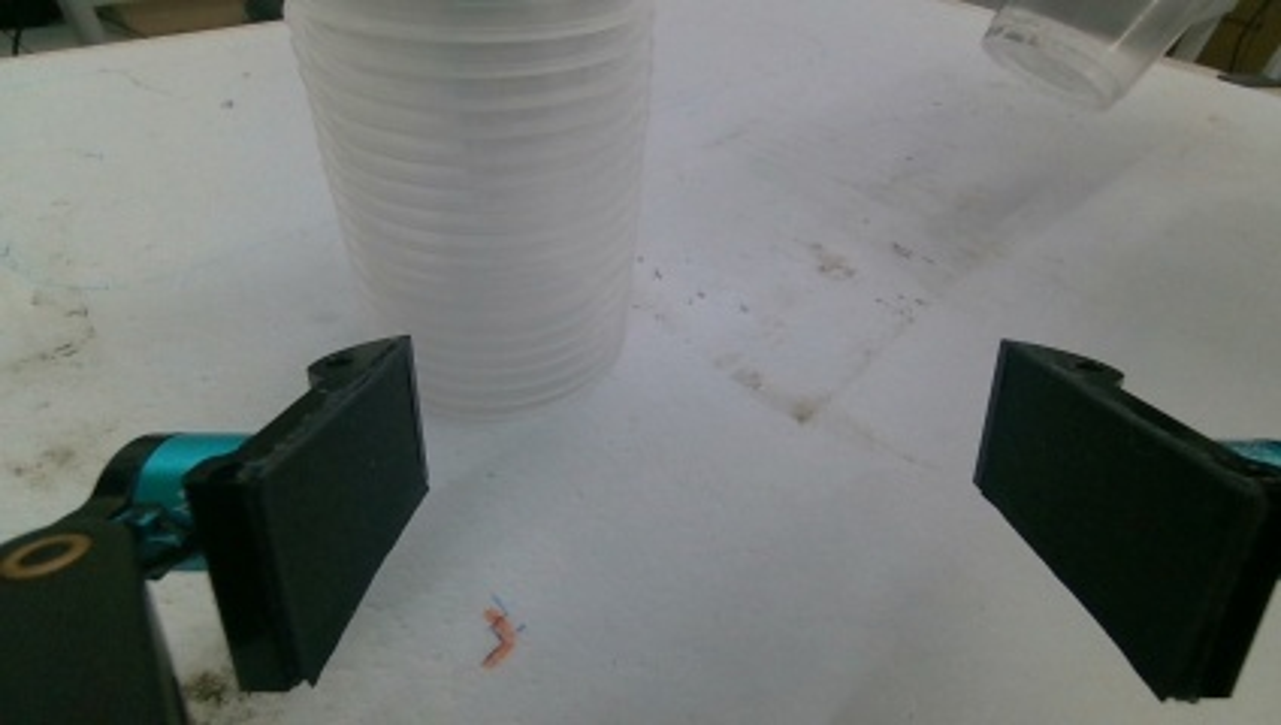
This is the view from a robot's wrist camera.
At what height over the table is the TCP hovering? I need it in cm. The tool tip's height over the table is 4.2 centimeters.
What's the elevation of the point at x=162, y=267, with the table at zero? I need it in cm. The point at x=162, y=267 is 0.0 centimeters above the table.
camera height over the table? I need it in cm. The lens's height over the table is 12.4 centimeters.
